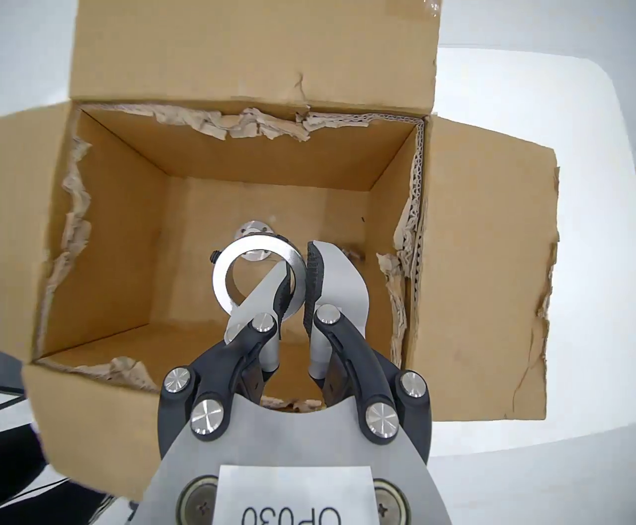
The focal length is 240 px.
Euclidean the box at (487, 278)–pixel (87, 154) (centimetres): 35.8
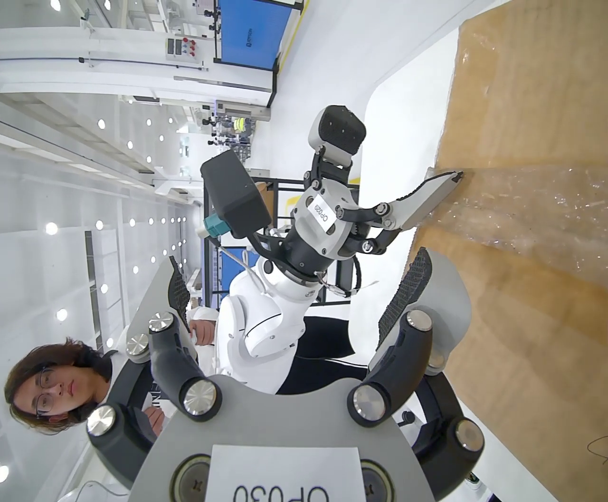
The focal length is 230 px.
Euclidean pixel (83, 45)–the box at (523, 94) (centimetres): 477.3
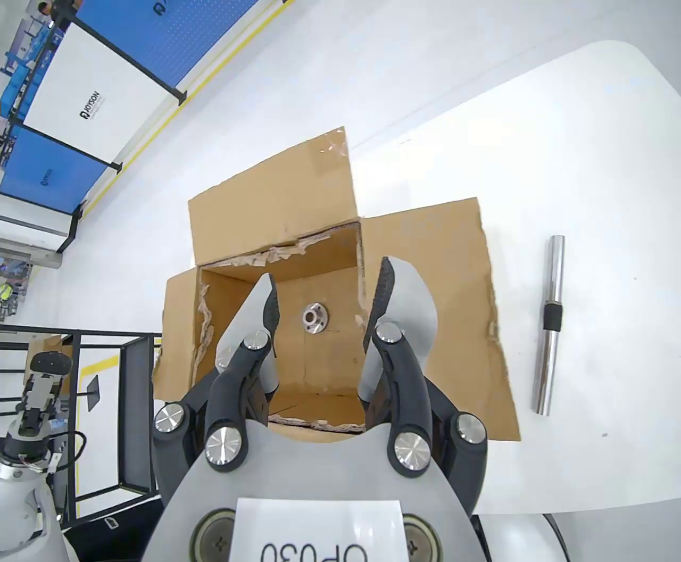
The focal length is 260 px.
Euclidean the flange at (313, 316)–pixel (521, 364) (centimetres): 32.6
